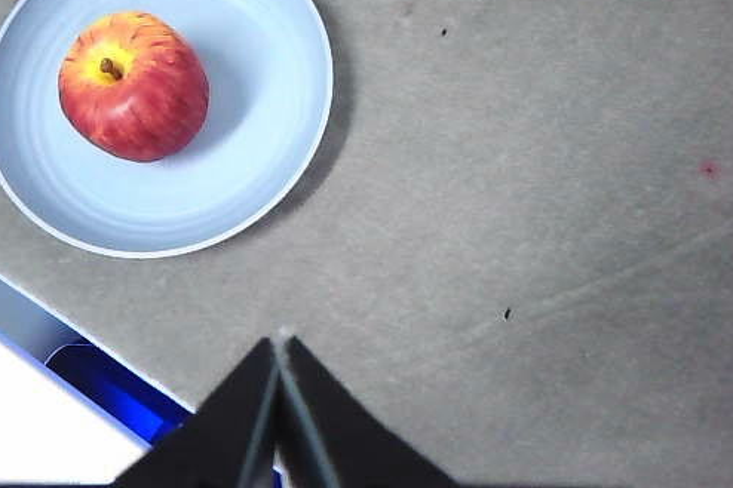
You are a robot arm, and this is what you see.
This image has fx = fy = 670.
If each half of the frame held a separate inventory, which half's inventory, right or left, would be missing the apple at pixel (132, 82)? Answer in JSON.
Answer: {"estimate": "right"}
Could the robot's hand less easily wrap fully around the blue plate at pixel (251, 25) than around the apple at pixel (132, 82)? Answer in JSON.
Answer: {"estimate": "yes"}
